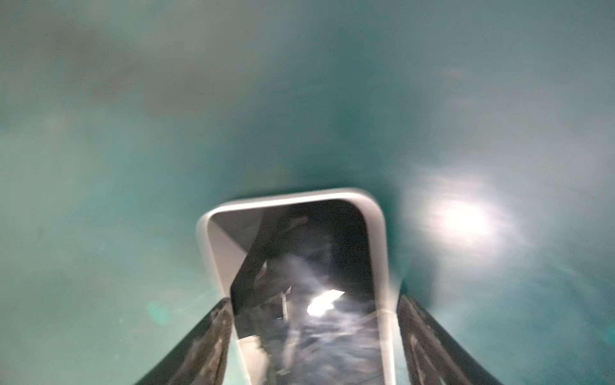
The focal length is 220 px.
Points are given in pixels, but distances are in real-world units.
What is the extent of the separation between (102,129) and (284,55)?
0.090 m

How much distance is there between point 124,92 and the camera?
9.2 centimetres

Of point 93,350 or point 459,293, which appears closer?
point 459,293

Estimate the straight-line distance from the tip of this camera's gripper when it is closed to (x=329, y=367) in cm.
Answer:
2.5

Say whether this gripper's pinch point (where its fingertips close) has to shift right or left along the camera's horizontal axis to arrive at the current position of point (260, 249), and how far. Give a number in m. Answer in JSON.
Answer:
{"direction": "left", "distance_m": 0.022}

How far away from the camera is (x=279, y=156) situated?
0.297 feet

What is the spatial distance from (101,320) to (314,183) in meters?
0.152

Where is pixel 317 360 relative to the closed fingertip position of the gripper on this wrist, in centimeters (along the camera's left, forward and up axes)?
(-0.1, 0.0, -2.1)

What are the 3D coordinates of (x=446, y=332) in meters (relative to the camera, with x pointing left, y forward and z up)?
(-0.044, 0.071, -0.045)

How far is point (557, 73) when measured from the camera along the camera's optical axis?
0.236 ft

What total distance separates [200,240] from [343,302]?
0.072 m

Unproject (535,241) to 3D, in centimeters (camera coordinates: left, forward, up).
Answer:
(-8.9, 8.6, -2.0)

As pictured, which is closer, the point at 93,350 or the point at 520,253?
the point at 520,253

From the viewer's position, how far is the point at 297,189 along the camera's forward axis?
9.3 centimetres

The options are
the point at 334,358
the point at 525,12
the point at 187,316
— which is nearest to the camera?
the point at 525,12

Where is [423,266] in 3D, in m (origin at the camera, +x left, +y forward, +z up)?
(-0.048, 0.094, -0.032)

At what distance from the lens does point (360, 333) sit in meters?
0.092

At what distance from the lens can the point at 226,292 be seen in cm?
9.6

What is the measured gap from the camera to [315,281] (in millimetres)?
87

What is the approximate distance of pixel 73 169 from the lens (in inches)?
4.12

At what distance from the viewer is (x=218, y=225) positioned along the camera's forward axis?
0.299 ft

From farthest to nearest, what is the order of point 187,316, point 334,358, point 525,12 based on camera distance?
point 187,316, point 334,358, point 525,12

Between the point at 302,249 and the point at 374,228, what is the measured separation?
0.029 meters

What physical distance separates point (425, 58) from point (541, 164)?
57 millimetres

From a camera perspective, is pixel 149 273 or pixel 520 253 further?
pixel 149 273

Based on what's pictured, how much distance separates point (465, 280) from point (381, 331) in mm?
42

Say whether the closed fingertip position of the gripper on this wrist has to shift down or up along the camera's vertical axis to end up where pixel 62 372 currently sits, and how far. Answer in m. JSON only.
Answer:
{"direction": "down", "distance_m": 0.064}
